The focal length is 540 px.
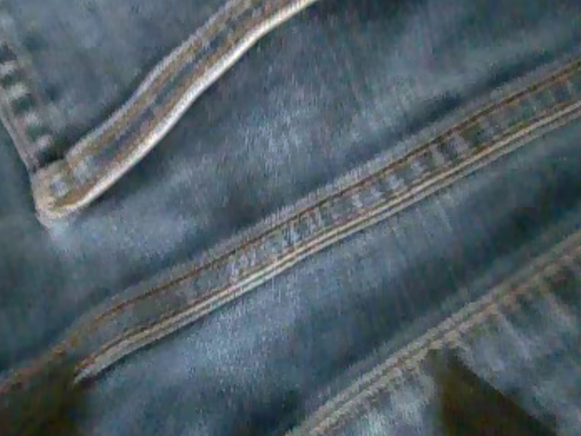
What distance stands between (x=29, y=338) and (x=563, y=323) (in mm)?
114

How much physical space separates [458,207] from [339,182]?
0.026 m

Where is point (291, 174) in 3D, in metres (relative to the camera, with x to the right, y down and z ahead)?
(0.000, -0.010, 0.125)

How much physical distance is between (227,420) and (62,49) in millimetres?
94

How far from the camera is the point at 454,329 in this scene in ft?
0.393

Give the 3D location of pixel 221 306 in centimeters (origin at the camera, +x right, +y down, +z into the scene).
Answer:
(-1.6, 2.0, 12.6)

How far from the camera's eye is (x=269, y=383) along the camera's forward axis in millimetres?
125

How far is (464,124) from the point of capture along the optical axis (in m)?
0.120

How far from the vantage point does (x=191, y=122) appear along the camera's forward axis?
0.403 ft

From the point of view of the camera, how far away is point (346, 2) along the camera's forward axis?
0.118 meters

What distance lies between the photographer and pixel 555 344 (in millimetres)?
116

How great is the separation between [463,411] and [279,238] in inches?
2.15

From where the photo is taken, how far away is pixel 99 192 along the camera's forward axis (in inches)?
4.87

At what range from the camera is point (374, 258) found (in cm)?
12.4

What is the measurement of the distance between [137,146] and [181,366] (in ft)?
0.168

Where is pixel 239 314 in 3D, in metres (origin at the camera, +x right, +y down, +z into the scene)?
(-0.012, 0.022, 0.126)

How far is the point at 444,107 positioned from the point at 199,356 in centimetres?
7.9

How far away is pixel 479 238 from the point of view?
120 millimetres
